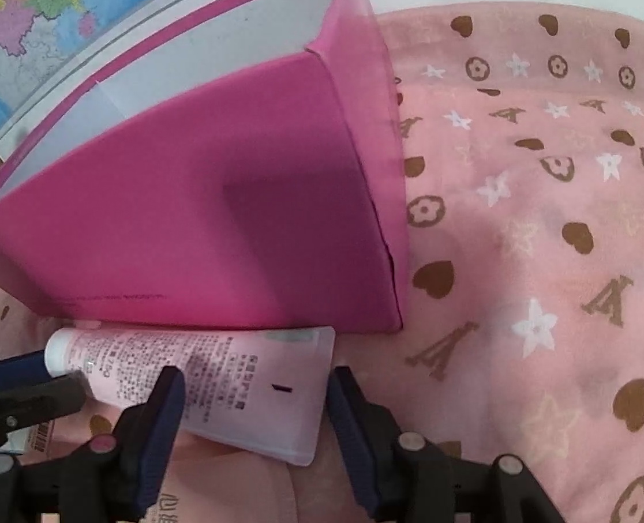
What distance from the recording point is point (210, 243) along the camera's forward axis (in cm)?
10.3

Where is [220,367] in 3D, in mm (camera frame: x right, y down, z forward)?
(-36, 38, 118)

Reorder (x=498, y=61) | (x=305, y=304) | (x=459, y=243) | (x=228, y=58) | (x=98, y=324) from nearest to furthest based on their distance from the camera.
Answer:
(x=305, y=304) < (x=459, y=243) < (x=98, y=324) < (x=498, y=61) < (x=228, y=58)

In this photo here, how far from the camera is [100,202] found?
0.09 m

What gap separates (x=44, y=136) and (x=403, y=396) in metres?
0.35

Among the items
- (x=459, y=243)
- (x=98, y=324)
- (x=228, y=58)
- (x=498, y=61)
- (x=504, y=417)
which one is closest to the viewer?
(x=504, y=417)

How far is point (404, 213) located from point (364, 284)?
5.7cm

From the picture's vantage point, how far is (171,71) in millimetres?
286

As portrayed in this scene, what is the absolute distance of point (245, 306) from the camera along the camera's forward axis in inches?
5.26

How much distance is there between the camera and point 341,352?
0.13 meters

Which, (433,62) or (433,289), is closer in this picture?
(433,289)

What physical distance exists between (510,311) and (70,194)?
0.511 ft

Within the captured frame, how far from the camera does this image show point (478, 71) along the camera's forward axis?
0.24 metres

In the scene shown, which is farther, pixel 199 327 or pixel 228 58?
pixel 228 58

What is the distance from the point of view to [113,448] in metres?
0.06

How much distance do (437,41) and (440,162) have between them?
13.7 centimetres

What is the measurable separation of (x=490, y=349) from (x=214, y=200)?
100 mm

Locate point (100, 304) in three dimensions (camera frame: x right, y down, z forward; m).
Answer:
(-0.119, 0.022, 0.164)

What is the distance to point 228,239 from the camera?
0.330 feet

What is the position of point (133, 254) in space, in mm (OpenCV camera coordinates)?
(-68, -3, 115)

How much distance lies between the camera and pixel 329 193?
8.1 cm

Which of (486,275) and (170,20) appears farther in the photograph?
(170,20)

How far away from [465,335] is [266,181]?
0.284 feet
